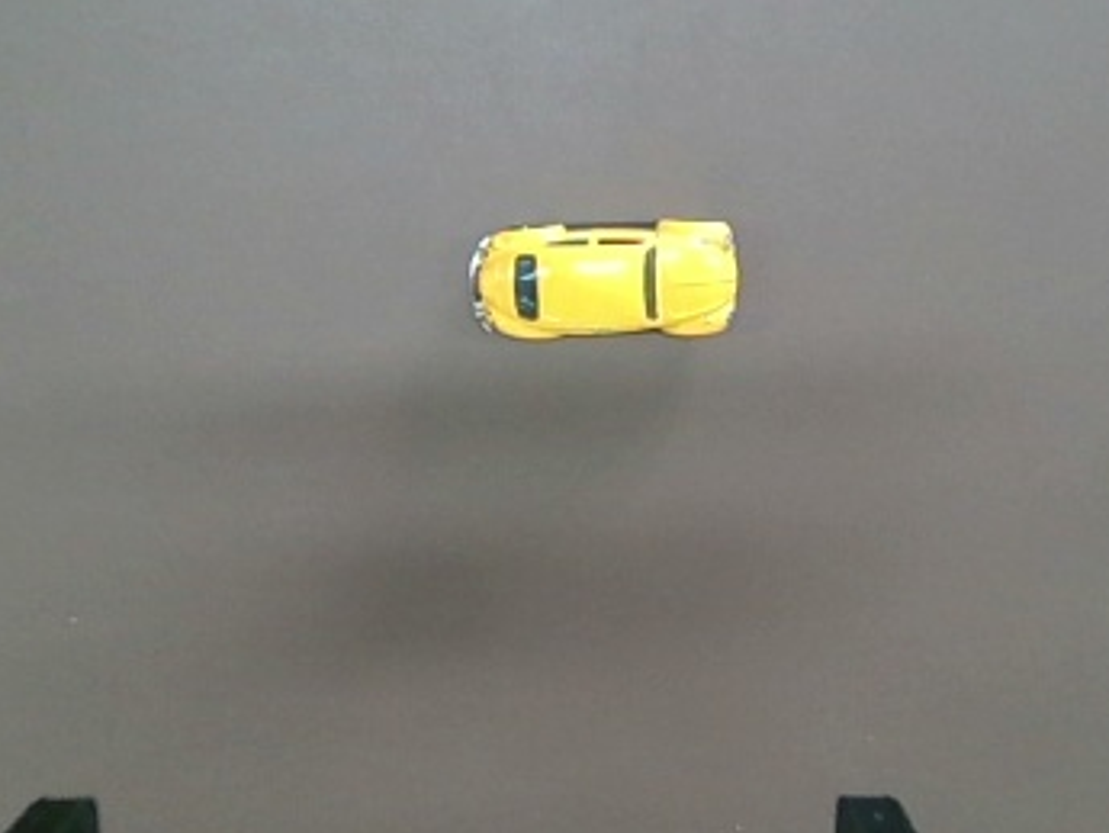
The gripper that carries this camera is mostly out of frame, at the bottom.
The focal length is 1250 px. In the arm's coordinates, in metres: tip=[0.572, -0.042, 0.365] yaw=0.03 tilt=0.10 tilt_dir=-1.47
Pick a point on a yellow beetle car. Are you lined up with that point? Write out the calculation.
Yellow beetle car: at (544, 281)
Spot straight below the gripper: (518, 336)
Error right in the image ≈ 0.012 m
Error up in the image ≈ 0.024 m
Image right, in the arm's axes = (cos(yaw), sin(yaw)) = (cos(0.03), sin(0.03)) = (1.000, 0.030)
Image up, in the arm's axes = (-sin(yaw), cos(yaw)) = (-0.030, 1.000)
Move = error right * image right + error up * image up = 0.012 * (1.000, 0.030) + 0.024 * (-0.030, 1.000) = (0.011, 0.024) m
Goal = tip + move = (0.572, -0.042) + (0.011, 0.024) = (0.583, -0.018) m
Distance to move = sqrt(0.011^2 + 0.024^2) = 0.026 m
Lined up (within 0.02 m)? 0.026 >= 0.02, so no
